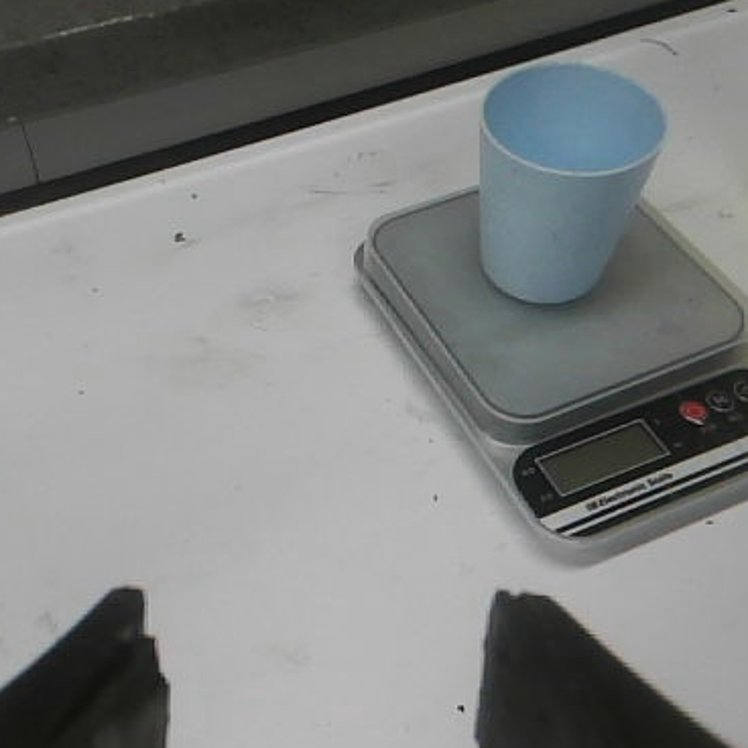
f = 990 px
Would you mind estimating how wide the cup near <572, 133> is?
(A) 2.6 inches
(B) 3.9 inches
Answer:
A
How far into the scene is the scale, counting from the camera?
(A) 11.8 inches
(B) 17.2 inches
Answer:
B
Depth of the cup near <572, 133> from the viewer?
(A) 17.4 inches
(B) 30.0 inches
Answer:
A
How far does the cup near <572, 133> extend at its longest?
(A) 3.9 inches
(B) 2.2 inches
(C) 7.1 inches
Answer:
A
